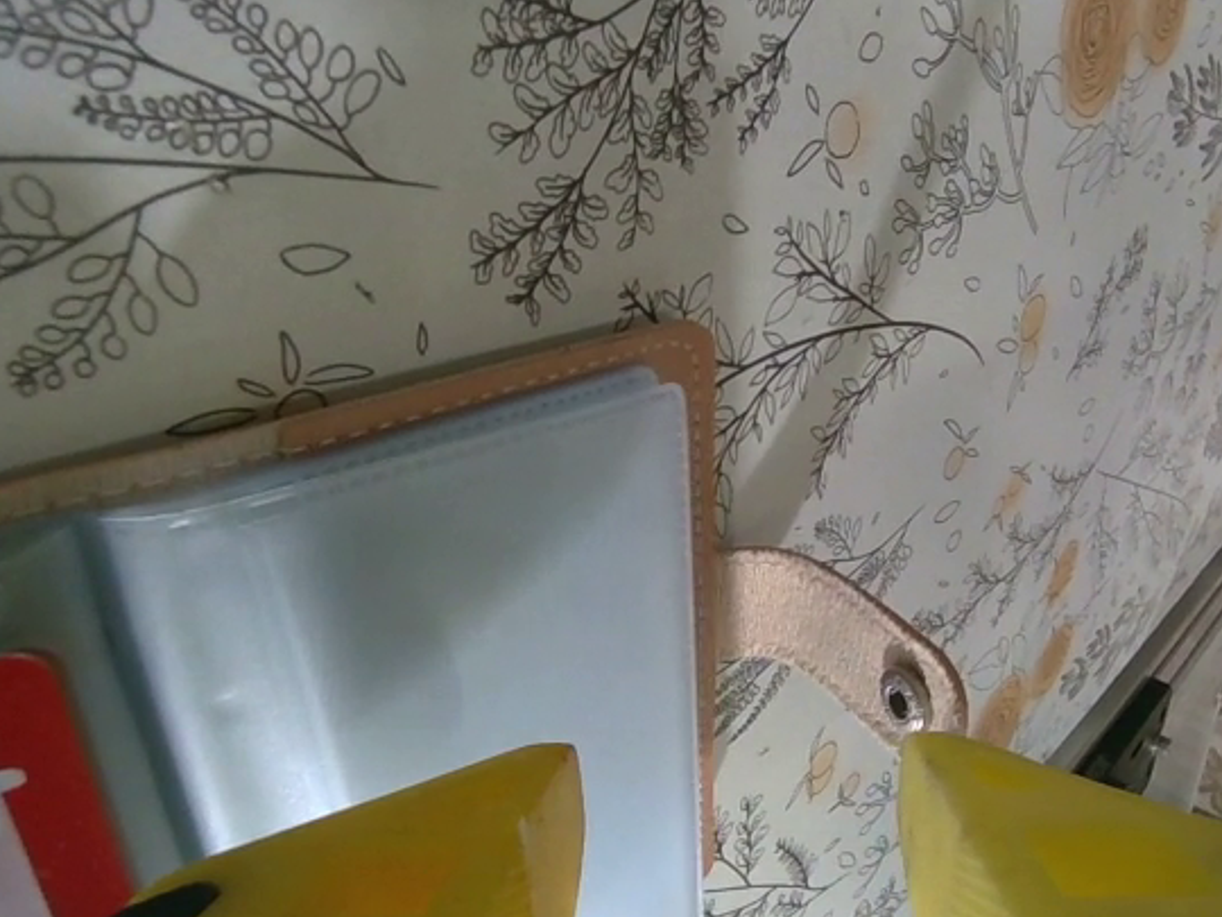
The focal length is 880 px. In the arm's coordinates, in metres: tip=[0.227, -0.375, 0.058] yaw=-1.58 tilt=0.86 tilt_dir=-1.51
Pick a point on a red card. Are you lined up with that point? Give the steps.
Red card: at (50, 786)
Spot straight below the gripper: (559, 670)
Offset right in the image ≈ -0.051 m
Offset up in the image ≈ 0.017 m, ignoring height (the point only appears below the landing spot because of the viewpoint)
Image right, in the arm's axes = (cos(yaw), sin(yaw)) = (cos(-1.58), sin(-1.58)) = (-0.009, -1.000)
Image up, in the arm's axes = (-sin(yaw), cos(yaw)) = (1.000, -0.009)
Move = offset right × image right + offset up × image up = -0.051 × (-0.009, -1.000) + 0.017 × (1.000, -0.009) = (0.017, 0.051) m
Goal = tip + move = (0.227, -0.375) + (0.017, 0.051) = (0.244, -0.324) m
Distance to move = √(0.017² + 0.051²) = 0.054 m
Lined up (within 0.02 m)? 0.054 ≥ 0.02, so no
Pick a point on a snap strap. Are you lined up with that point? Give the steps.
Snap strap: at (854, 646)
Spot straight below the gripper: (559, 670)
Offset right in the image ≈ 0.043 m
Offset up in the image ≈ -0.012 m, ignoring height (the point only appears above the landing spot because of the viewpoint)
Image right, in the arm's axes = (cos(yaw), sin(yaw)) = (cos(-1.58), sin(-1.58)) = (-0.009, -1.000)
Image up, in the arm's axes = (-sin(yaw), cos(yaw)) = (1.000, -0.009)
Move = offset right × image right + offset up × image up = 0.043 × (-0.009, -1.000) + (-0.012) × (1.000, -0.009) = (-0.012, -0.043) m
Goal = tip + move = (0.227, -0.375) + (-0.012, -0.043) = (0.215, -0.418) m
Distance to move = √((-0.012)² + (-0.043)²) = 0.045 m
Lined up (within 0.02 m)? 0.045 ≥ 0.02, so no
